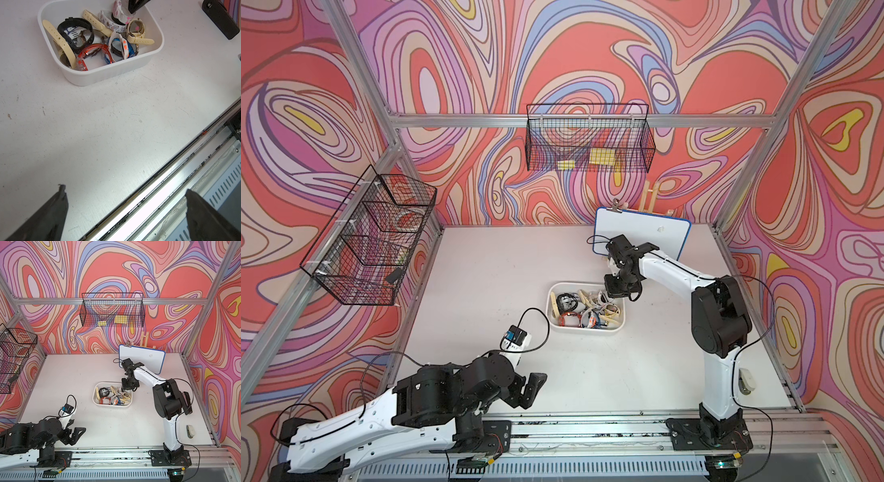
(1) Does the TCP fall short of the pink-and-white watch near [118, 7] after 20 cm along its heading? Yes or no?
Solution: Yes
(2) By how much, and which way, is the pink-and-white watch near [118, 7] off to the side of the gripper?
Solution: 1.5 cm to the left
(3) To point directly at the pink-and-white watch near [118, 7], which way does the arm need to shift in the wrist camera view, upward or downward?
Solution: Up
